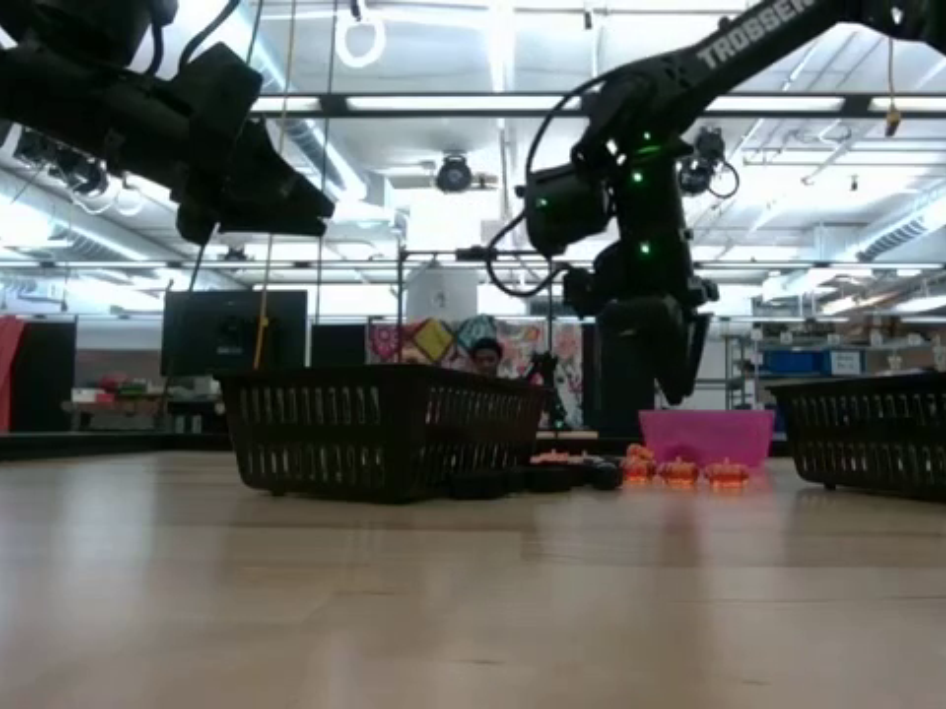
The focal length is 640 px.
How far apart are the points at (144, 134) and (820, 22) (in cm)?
50.5
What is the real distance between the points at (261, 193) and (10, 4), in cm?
17.9
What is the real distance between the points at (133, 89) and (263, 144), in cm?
8.4
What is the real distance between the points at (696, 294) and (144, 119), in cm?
47.6
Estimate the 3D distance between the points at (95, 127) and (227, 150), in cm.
10.4
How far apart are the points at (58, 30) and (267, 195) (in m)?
0.160
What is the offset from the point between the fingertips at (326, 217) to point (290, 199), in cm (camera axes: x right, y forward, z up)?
-1.3, -4.0, 0.4
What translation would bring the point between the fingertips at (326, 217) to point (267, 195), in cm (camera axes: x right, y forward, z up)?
-2.5, -5.4, 0.3
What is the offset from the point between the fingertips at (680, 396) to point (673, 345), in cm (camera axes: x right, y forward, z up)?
-1.6, -3.7, 4.4
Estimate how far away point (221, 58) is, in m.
0.455
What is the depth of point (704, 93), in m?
0.538
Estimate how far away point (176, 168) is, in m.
0.427
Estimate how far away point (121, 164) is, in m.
0.432
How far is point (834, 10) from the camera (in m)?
0.501
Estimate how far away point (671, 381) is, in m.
0.540
